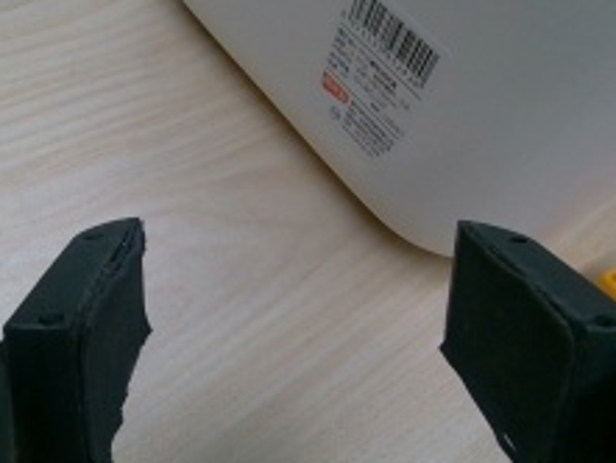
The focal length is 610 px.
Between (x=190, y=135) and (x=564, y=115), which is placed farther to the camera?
(x=190, y=135)

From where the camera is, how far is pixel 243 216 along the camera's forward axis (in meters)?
0.17

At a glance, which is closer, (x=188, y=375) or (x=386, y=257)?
(x=188, y=375)

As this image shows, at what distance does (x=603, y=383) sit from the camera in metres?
0.07

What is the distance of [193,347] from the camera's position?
14.4 centimetres

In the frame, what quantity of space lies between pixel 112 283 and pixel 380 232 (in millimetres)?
109

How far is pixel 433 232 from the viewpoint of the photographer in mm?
157

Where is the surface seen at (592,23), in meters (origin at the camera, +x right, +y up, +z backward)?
(0.047, 0.034, -0.105)

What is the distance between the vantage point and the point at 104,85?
18.3cm

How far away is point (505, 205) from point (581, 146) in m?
0.02

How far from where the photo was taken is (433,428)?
14.8cm

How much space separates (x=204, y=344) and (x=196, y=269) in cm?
2.1

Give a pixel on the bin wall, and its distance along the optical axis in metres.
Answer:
[525,57], 0.113 metres

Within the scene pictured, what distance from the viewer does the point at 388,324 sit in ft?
0.53

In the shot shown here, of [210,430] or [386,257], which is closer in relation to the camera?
[210,430]

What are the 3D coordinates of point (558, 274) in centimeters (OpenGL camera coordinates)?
(3.4, -0.6, -8.5)

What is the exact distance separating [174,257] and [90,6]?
0.10m

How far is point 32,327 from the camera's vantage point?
0.07m
